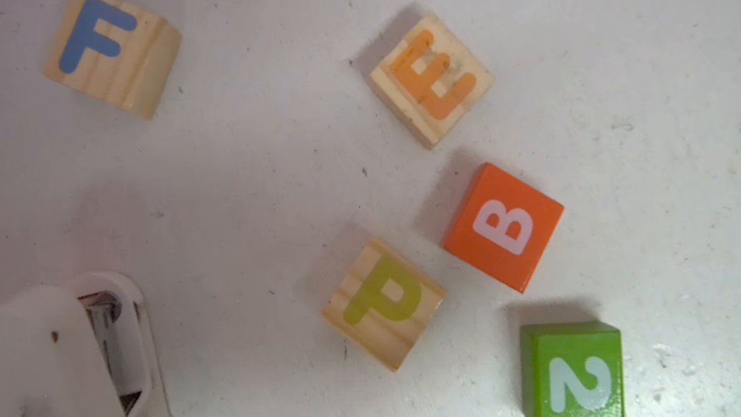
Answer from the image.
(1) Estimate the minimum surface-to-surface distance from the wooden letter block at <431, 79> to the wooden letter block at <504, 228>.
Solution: About 1.6 centimetres.
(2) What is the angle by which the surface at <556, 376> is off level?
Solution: About 2 degrees.
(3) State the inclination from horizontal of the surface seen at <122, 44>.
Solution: About 2 degrees.
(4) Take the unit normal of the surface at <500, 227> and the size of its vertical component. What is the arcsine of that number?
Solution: About 88 degrees.
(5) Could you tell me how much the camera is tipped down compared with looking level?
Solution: About 87 degrees.
